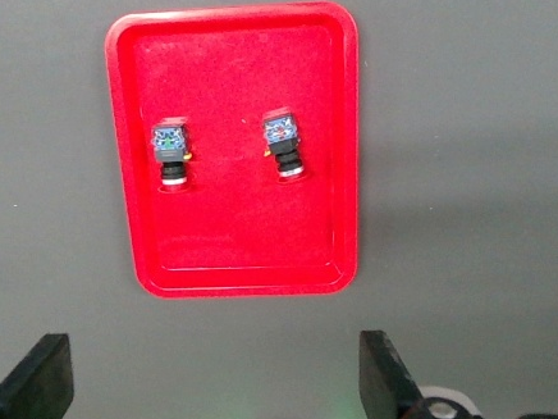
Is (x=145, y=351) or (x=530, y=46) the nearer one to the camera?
(x=530, y=46)

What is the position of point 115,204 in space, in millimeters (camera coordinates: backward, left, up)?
(-592, 198, 6)

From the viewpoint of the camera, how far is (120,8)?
1.680 feet

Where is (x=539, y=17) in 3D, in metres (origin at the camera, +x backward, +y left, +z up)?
(-0.522, -0.273, 0.202)

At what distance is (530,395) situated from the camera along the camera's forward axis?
2.273ft

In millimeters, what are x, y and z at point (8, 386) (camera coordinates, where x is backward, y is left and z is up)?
(-118, 65, -43)

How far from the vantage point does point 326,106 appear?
1.808 feet

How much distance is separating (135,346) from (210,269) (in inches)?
6.21

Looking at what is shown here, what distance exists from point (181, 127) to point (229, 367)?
33.3 centimetres

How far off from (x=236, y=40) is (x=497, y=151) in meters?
0.320

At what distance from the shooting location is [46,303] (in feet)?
2.096

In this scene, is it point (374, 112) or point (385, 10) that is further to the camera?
point (374, 112)

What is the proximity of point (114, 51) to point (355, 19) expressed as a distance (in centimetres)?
25.8

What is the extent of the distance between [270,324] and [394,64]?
1.162 feet

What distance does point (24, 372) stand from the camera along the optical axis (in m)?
0.125

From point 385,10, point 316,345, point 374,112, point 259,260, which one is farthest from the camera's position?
point 316,345

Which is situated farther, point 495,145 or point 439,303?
point 439,303

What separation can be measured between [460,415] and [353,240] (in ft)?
1.582

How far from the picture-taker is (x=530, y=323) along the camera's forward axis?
65.4cm

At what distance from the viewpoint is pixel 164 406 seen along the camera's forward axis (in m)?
0.698

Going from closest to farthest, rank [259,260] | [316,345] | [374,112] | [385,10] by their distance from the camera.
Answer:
[385,10] < [374,112] < [259,260] < [316,345]

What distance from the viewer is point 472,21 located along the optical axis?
20.60 inches

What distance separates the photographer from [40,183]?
1.907 ft
